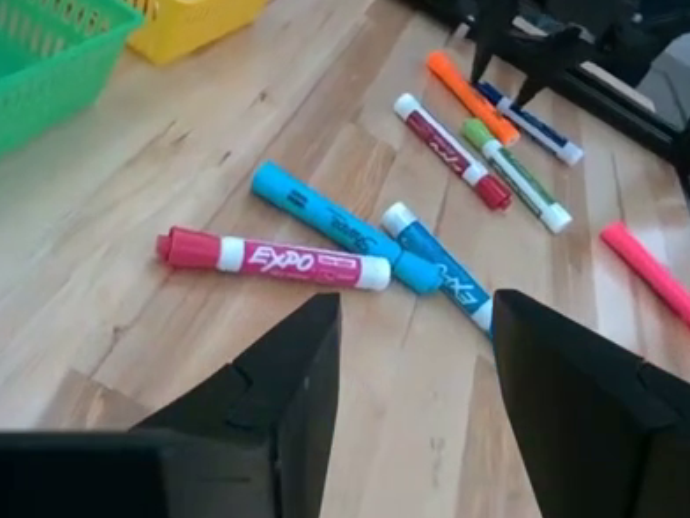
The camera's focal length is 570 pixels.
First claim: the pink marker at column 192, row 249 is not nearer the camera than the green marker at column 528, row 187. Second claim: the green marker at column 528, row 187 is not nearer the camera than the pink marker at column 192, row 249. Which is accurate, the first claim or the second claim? the second claim
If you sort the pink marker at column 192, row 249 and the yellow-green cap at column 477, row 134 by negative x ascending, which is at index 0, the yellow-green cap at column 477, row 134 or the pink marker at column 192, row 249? the yellow-green cap
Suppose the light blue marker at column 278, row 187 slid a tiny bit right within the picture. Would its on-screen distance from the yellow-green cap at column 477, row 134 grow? no
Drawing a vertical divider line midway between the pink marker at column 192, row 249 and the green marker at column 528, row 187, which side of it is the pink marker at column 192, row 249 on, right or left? left
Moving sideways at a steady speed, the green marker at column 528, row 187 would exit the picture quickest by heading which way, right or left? right
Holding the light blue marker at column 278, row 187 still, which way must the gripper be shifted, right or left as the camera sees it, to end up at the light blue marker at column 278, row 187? left
